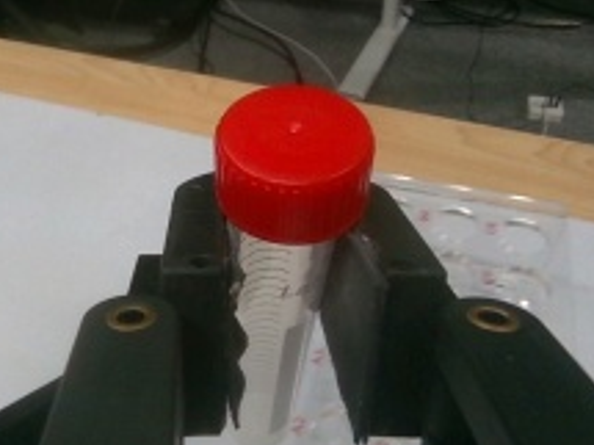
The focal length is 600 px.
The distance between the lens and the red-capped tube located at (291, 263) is 8 centimeters.
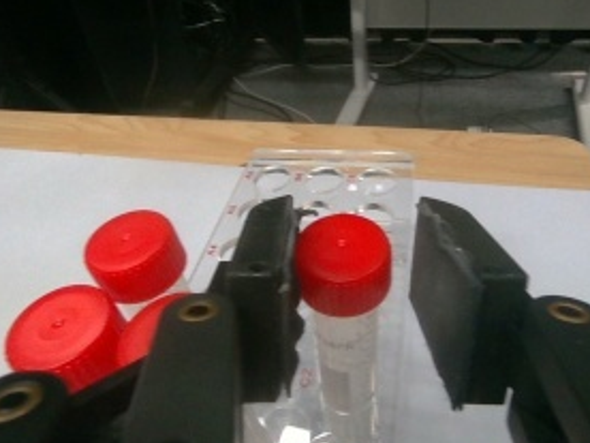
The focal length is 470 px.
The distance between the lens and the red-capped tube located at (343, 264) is 8 centimeters.
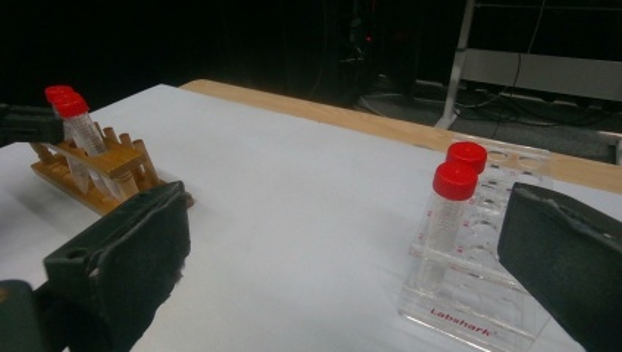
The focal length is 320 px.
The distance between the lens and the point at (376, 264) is 27 centimeters.
